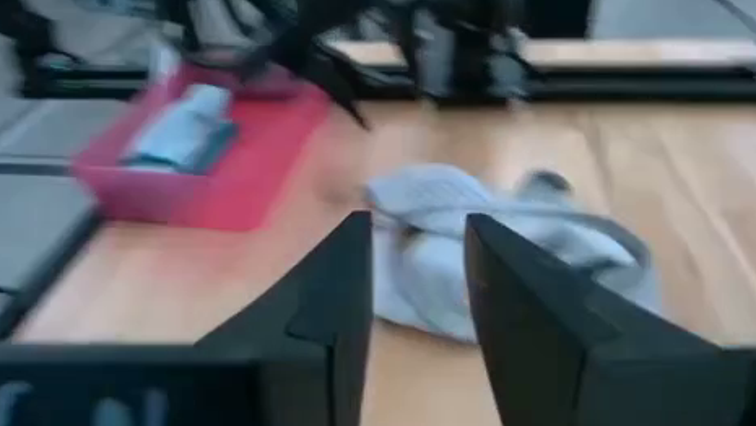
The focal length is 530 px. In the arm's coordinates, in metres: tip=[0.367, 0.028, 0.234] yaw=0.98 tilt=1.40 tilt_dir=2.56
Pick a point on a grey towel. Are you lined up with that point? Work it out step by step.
Grey towel: at (441, 280)
Spot straight below the gripper: below the picture
Error right in the picture ≈ 0.022 m
Error up in the picture ≈ 0.202 m
Picture right, in the arm's axes = (cos(yaw), sin(yaw)) = (cos(0.98), sin(0.98)) = (0.557, 0.830)
Picture up, in the arm's axes = (-sin(yaw), cos(yaw)) = (-0.830, 0.557)
Move = error right × picture right + error up × picture up = 0.022 × (0.557, 0.830) + 0.202 × (-0.830, 0.557) = (-0.155, 0.131) m
Target = tip + move = (0.367, 0.028) + (-0.155, 0.131) = (0.212, 0.159) m
Length of the move = √((-0.155)² + 0.131²) = 0.203 m
Lined up (within 0.02 m)? 0.203 ≥ 0.02, so no
